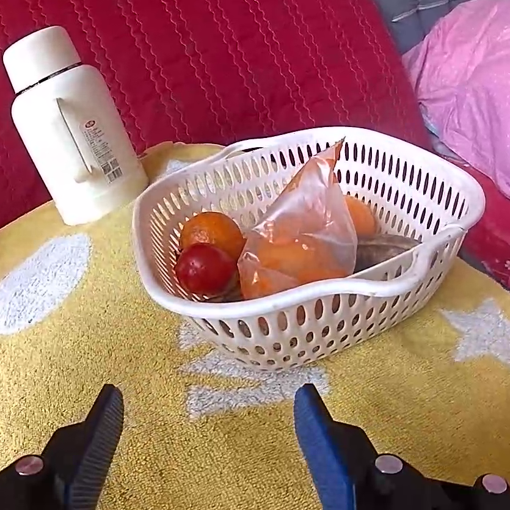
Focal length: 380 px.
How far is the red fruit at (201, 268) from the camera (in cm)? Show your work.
Actual size: about 3.1 cm
Opposite edges: (177, 258), (232, 282)
Size in pixels = sqrt((232 - 177)^2 + (282 - 258)^2) = 60 px
Depth = focal length * actual size / size in pixels = 380 * 3.1 / 60 = 19.6 cm
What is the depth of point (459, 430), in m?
0.12
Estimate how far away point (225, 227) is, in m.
0.21
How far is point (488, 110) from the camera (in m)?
0.70
